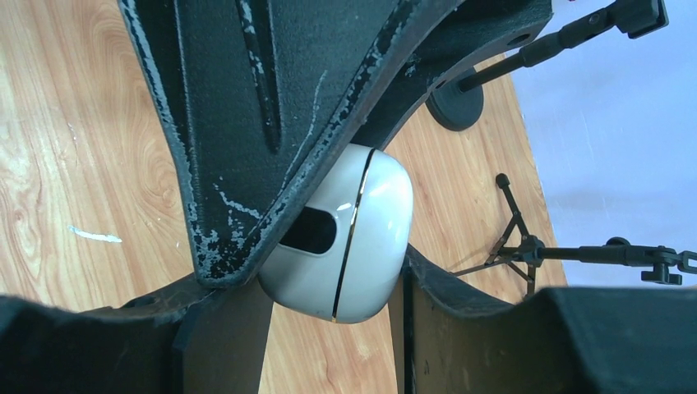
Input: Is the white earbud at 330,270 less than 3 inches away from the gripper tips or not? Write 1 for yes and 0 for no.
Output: 1
